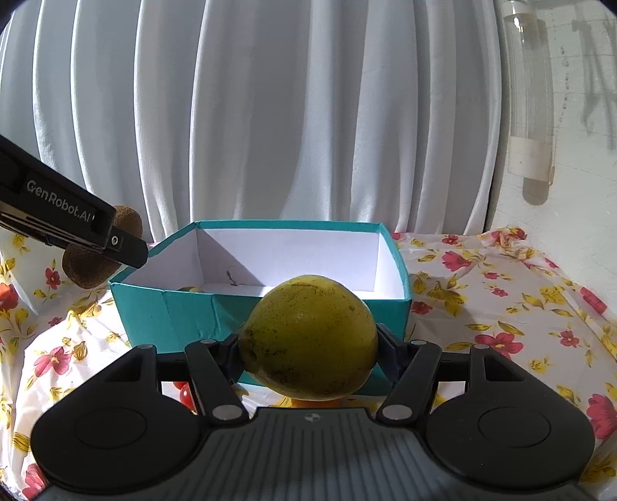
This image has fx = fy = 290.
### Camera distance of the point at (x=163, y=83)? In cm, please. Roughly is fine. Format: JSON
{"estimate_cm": 44}

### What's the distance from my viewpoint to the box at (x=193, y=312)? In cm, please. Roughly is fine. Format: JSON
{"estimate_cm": 23}

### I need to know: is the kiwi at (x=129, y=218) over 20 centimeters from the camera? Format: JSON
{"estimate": false}

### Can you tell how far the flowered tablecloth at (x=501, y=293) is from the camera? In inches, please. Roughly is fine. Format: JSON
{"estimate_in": 16}

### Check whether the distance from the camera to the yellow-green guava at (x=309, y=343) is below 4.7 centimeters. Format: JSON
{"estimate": false}

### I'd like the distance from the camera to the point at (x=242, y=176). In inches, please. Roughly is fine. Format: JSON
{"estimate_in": 22}

